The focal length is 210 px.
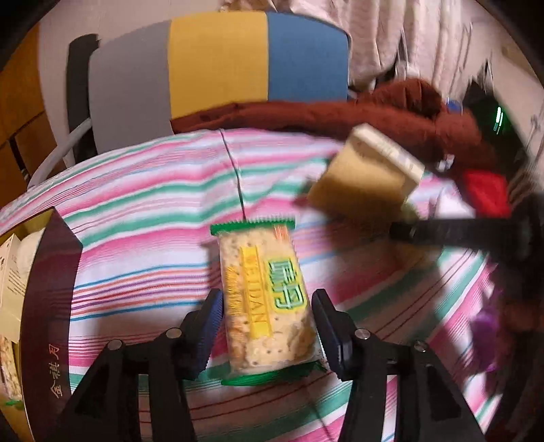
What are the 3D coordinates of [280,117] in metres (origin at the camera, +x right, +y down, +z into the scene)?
(0.020, -0.185, 0.285)

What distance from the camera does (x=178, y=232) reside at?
16.8cm

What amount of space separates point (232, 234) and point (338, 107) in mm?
265

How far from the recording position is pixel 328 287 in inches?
5.51

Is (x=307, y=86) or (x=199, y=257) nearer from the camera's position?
(x=199, y=257)

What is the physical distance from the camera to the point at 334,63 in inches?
24.54

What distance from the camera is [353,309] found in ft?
0.427

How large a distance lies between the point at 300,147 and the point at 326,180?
12.3cm

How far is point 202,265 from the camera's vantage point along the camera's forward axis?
15.3cm

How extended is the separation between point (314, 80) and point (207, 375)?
0.948 metres

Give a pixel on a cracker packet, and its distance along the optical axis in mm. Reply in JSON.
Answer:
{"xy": [265, 299], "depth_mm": 109}

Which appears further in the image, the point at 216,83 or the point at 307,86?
the point at 307,86

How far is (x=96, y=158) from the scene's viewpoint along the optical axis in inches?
10.03

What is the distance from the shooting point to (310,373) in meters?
0.100

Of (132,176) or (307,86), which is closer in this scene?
(132,176)

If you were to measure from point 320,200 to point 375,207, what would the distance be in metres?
0.052

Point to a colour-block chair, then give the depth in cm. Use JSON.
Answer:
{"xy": [217, 61], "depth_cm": 54.5}

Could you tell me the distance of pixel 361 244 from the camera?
0.169 metres

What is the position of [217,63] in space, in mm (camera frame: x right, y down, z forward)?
(-182, -634, 552)
